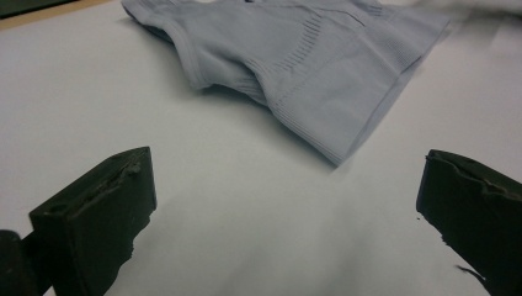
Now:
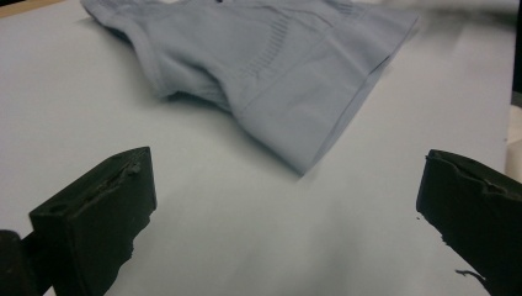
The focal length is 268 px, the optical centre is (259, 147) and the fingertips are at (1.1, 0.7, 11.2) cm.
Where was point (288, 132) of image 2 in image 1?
[323, 124]
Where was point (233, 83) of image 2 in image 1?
[269, 76]
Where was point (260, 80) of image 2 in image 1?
[294, 75]
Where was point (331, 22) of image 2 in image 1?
[363, 22]
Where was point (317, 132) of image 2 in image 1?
[350, 126]
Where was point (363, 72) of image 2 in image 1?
[395, 71]
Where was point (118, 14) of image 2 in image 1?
[157, 13]
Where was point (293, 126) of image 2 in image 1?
[328, 119]
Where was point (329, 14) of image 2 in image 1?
[360, 14]
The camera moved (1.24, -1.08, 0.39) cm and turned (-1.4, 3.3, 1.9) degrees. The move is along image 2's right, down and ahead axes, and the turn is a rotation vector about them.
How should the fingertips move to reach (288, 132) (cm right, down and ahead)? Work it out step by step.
Match in image 1: (323, 124)
Lens distortion: small
Without the rotation = (323, 124) rotated by (1.4, -3.3, -1.9) degrees = (306, 116)
Parallax in x = 306 - 288 = 18 px
Pixels from centre = 306 - 259 = 47 px
Depth = (focal length · move right - pixels from centre · move ahead) / parallax = (268 · 1.24 - 47 · 0.39) / 18 = (332.32 - 18.33) / 18 = 313.99 / 18 = 17.4 cm
Right of the camera = (x - centre x) · depth / focal length = (288 - 259) · 17.4 / 268 = 1.9 cm
Down from the camera = (y - centre y) · depth / focal length = (132 - 147) · 17.4 / 268 = -1.0 cm
From the fingertips = (right, down, depth) - fingertips = (1.9, -1.0, 17.4) - (1.1, 0.7, 11.2) = (0.8, -1.7, 6.2) cm
Between the fingers? no
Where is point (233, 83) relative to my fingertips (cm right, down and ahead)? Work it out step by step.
Match in image 1: (269, 76)
Lens distortion: small
Without the rotation = (269, 76) rotated by (1.4, -3.3, -1.9) degrees = (251, 69)
Parallax in x = 251 - 233 = 18 px
Pixels from centre = 251 - 259 = -8 px
Depth = (focal length · move right - pixels from centre · move ahead) / parallax = (268 · 1.24 - (-8) · 0.39) / 18 = (332.32 - (-3.12)) / 18 = 335.44 / 18 = 18.6 cm
Right of the camera = (x - centre x) · depth / focal length = (233 - 259) · 18.6 / 268 = -1.8 cm
Down from the camera = (y - centre y) · depth / focal length = (83 - 147) · 18.6 / 268 = -4.4 cm
From the fingertips = (right, down, depth) - fingertips = (-1.8, -4.4, 18.6) - (1.1, 0.7, 11.2) = (-2.9, -5.1, 7.4) cm
Between the fingers? no
